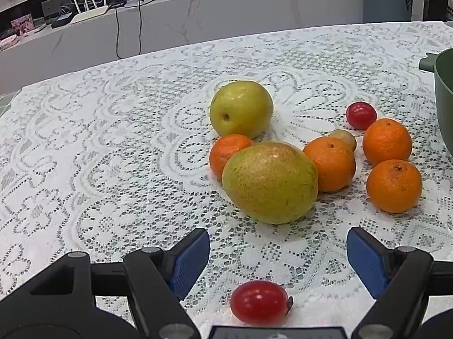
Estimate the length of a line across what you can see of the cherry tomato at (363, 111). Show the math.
True size ≈ 3.1 cm
Edge pixels: (349, 125), (371, 104)
Apparent size = √((371 − 349)² + (125 − 104)²) = 30 px
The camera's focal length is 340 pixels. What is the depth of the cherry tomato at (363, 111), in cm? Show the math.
Distance from the camera = focal length × true size ÷ apparent size = 340 × 3.1 ÷ 30 = 35.1 cm
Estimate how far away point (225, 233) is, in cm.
25.5
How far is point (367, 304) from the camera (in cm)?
20.0
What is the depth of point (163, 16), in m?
1.426
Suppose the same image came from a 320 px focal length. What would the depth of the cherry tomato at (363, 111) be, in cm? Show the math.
Distance from the camera = focal length × true size ÷ apparent size = 320 × 3.1 ÷ 30 = 33.1 cm
